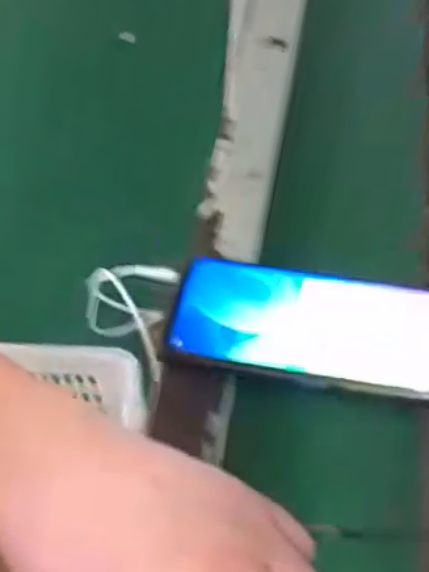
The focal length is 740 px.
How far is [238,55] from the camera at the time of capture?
2.719ft

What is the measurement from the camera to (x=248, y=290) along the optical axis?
0.43 metres

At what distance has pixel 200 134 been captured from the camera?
0.89 meters

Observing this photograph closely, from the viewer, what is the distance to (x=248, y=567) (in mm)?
240

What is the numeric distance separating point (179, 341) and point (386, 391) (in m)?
0.11

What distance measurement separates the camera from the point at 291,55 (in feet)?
2.72

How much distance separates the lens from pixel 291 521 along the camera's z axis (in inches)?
10.76

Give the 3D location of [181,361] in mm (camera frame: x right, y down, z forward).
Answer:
(-17, 41, 400)

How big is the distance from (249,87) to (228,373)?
1.809 ft

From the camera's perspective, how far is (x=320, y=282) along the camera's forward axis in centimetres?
42.7

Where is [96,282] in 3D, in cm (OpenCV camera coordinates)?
(-7.1, 0.0, 46.3)

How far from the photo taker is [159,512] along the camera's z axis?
23.7cm

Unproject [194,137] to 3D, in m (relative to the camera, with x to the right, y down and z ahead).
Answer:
(-0.021, -0.168, 0.898)

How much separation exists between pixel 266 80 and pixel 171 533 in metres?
0.70

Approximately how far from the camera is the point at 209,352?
396 mm
